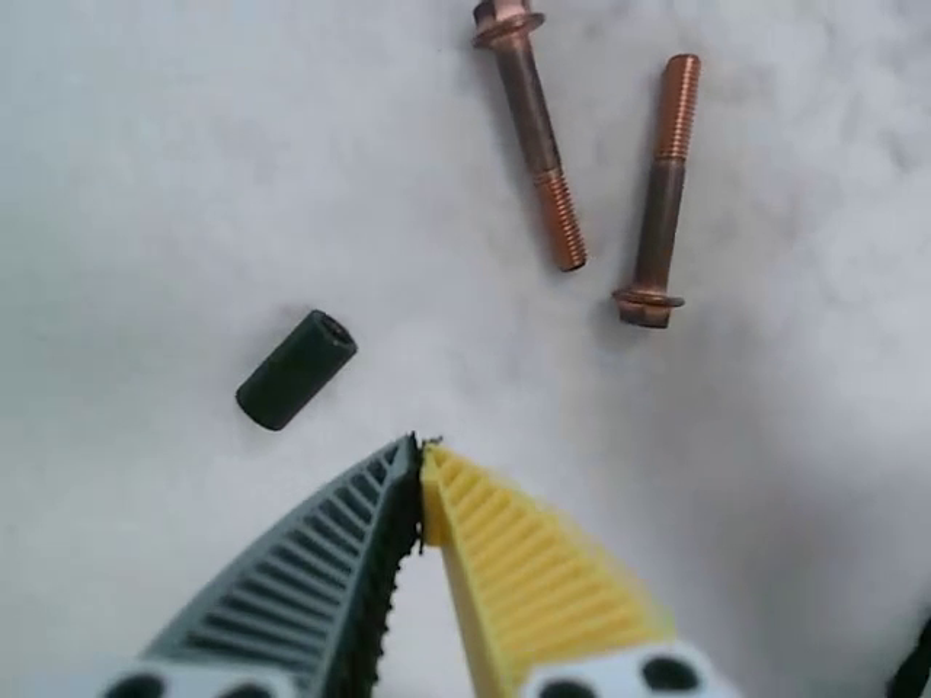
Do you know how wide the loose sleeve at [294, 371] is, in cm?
1.8 cm
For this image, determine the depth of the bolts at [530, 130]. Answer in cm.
18.8 cm
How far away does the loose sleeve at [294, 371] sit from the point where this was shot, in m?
0.193 m
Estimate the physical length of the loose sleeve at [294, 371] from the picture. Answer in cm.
3.9 cm
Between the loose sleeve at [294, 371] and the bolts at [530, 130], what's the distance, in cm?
9.8 cm
